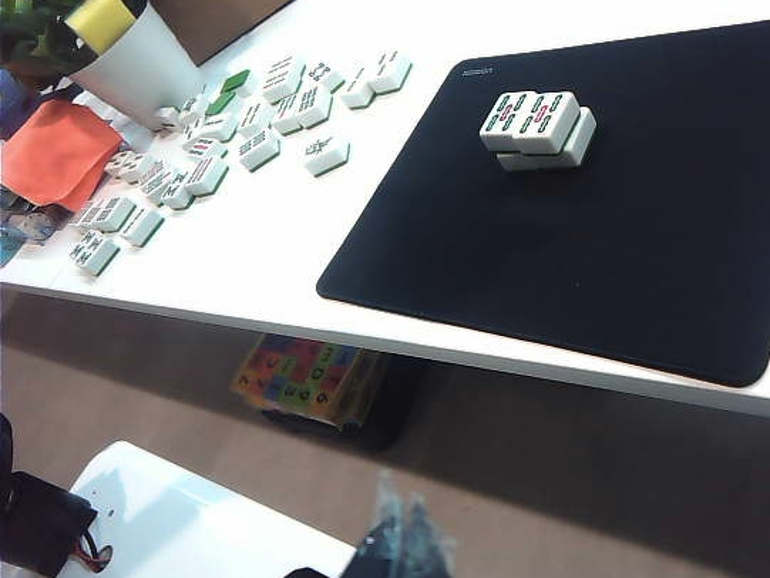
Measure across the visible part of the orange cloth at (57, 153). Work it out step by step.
Actual span ≈ 16.5 cm
Edges: (30, 201), (83, 107)
Apparent span = √((83 − 30)² + (201 − 107)²) = 108 px
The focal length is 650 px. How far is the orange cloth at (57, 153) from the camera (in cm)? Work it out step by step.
Depth = focal length × actual span ÷ apparent span = 650 × 16.5 ÷ 108 = 99.3 cm
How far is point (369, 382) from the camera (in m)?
1.445
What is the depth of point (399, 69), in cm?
69.2
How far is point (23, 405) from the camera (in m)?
2.434
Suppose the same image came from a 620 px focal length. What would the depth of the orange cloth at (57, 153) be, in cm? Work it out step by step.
Depth = focal length × actual span ÷ apparent span = 620 × 16.5 ÷ 108 = 94.7 cm
